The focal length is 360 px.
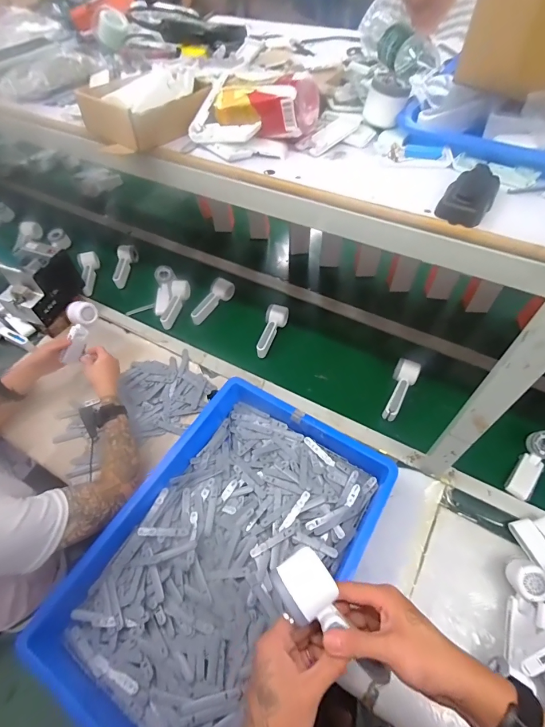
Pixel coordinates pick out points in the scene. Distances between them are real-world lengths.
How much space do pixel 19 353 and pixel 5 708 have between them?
3.473 ft

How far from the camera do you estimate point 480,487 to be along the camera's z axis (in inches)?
29.73

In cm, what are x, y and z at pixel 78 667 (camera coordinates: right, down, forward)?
(-31.9, 49.9, 59.4)

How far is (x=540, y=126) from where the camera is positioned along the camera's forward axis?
1.483ft

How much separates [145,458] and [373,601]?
0.577 metres

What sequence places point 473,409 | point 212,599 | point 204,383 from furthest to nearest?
point 204,383
point 212,599
point 473,409

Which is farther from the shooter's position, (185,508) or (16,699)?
(16,699)

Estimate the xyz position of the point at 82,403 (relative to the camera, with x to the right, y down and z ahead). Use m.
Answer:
(-0.462, 0.097, 0.877)

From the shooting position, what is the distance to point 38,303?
0.940m

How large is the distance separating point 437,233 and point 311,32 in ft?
2.305

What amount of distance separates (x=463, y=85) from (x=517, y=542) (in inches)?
30.56

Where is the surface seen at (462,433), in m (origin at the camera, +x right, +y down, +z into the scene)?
(0.323, 0.119, 0.615)

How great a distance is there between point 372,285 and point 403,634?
93.7 cm

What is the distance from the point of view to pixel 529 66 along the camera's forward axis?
17.41 inches

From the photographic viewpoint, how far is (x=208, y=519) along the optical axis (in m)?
0.707

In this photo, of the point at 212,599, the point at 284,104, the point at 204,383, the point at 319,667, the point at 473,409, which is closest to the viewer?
the point at 319,667

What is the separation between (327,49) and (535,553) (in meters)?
1.101

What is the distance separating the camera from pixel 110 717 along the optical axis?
21.81 inches

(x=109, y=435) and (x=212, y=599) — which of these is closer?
(x=212, y=599)

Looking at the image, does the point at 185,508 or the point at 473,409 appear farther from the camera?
the point at 185,508

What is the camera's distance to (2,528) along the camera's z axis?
0.544 metres

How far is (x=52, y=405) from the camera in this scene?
84.3cm

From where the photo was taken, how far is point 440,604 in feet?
2.147
